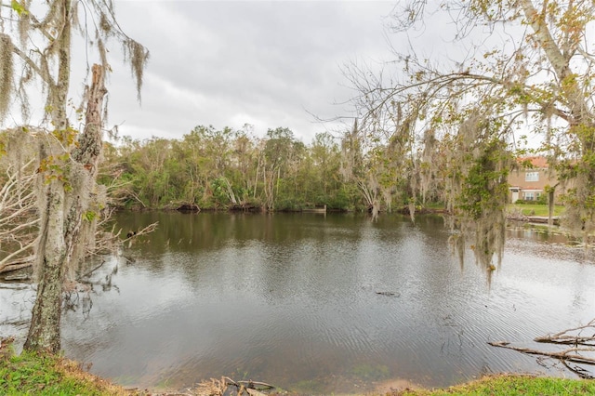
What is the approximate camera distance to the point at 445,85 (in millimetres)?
4223

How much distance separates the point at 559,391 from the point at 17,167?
8233mm

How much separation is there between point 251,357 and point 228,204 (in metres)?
34.8

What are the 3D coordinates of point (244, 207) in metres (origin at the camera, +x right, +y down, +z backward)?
(-7.67, 1.43, -39.41)

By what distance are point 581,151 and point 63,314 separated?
11.3 meters

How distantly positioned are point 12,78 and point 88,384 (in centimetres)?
431

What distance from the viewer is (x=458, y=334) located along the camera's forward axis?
7.04 m

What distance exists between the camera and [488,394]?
4059 mm

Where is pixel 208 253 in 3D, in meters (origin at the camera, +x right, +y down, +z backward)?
(-4.76, 2.97, -14.46)

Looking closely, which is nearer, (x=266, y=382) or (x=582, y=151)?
(x=582, y=151)

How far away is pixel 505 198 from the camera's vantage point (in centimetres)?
443

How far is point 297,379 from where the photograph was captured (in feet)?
17.3

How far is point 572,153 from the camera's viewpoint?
3.82m

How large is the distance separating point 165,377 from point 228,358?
1.25m

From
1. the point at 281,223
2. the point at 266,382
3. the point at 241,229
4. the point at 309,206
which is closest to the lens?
the point at 266,382

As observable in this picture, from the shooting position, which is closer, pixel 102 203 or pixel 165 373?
pixel 102 203

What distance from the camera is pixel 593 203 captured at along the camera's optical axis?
3316 mm

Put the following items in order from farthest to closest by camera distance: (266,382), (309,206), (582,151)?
(309,206)
(266,382)
(582,151)

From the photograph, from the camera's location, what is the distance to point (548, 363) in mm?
5684

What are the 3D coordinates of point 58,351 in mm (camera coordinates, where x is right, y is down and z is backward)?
(-3980, 2558, -4484)

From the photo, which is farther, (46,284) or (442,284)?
(442,284)

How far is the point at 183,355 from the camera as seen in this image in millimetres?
5930

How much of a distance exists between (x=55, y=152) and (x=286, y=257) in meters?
11.5
